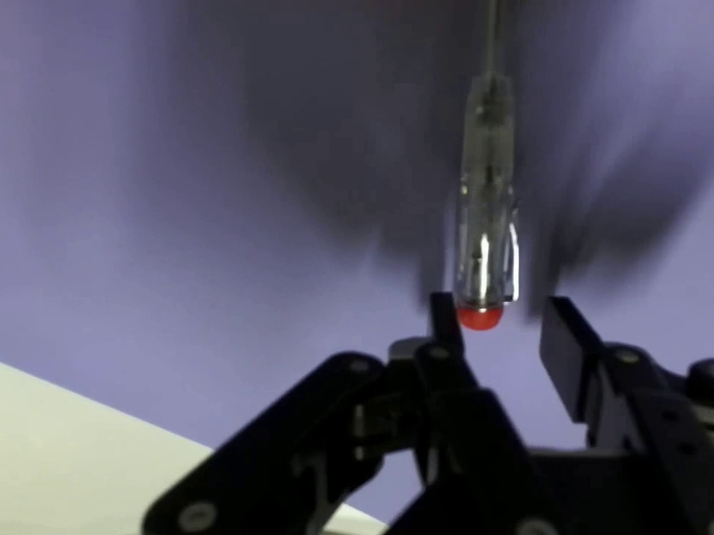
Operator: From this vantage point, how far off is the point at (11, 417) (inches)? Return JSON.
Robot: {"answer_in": 9.1}
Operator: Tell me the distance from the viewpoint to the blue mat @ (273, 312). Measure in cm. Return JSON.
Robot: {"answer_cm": 19.5}
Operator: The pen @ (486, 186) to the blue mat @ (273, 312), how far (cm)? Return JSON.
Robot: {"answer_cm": 8.6}
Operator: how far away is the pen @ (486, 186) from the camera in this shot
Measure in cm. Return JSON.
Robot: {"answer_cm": 15.8}
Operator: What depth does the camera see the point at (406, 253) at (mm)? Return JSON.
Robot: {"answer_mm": 178}
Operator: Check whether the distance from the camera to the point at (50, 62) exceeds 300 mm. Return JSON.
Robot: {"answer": false}
